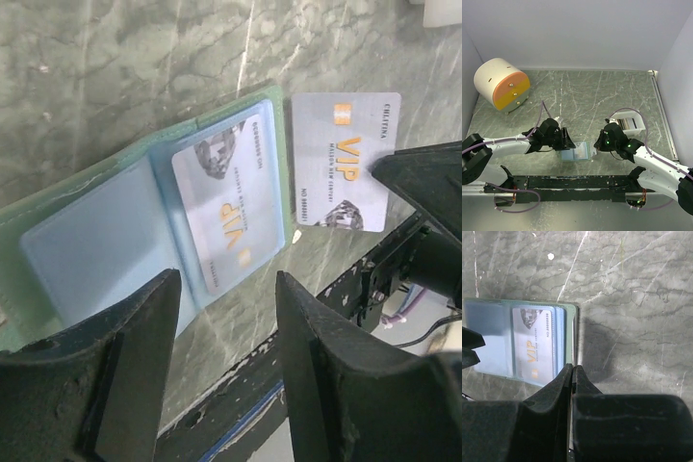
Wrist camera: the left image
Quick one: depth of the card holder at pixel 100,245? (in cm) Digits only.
14.6
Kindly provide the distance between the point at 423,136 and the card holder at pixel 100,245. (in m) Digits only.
0.335
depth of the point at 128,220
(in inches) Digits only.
6.0
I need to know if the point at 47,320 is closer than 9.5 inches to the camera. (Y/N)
Y
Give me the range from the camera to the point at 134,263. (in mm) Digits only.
162
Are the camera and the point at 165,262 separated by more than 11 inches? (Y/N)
N
